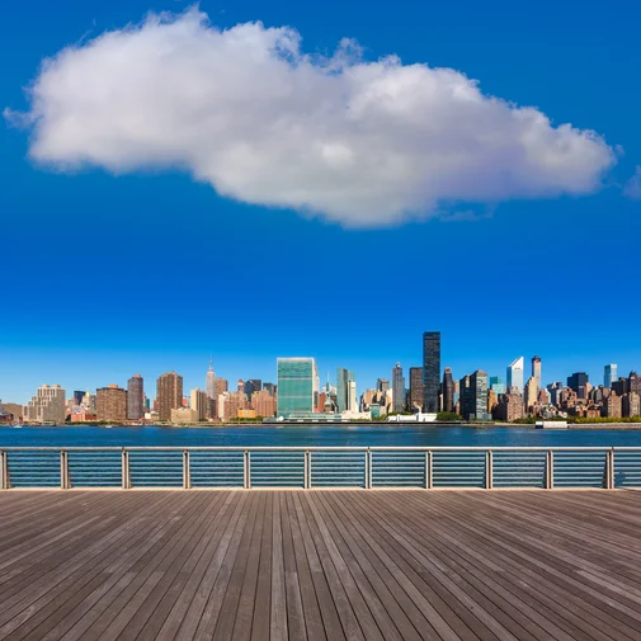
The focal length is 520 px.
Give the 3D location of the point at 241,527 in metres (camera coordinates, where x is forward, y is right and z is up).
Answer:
(6.92, -1.01, -2.69)

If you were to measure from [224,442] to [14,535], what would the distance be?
66.0 m

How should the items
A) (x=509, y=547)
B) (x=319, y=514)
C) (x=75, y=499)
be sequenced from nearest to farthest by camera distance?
(x=509, y=547)
(x=319, y=514)
(x=75, y=499)

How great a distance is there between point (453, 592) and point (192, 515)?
4427 mm

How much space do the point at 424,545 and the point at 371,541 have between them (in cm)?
62

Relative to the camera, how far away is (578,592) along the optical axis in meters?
4.44

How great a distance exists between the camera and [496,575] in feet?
16.0

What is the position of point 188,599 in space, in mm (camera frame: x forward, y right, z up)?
(4326, -1053, -2248)

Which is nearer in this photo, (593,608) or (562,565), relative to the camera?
(593,608)

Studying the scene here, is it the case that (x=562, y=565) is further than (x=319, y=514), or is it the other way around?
(x=319, y=514)

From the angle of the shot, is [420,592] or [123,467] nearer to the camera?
[420,592]

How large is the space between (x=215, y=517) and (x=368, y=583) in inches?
139

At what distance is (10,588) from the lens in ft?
15.6

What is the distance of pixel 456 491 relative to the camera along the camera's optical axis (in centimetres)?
1000

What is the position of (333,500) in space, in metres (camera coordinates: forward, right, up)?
(8.92, 0.22, -3.05)

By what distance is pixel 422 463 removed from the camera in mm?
10453

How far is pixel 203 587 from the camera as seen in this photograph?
462cm

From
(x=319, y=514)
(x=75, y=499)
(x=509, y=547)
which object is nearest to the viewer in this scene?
(x=509, y=547)

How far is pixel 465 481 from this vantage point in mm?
30756

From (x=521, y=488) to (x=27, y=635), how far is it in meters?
8.89

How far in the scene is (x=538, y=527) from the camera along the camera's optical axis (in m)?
6.92

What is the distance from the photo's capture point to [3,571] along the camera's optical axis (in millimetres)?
5234

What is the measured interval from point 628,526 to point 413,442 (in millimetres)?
58361
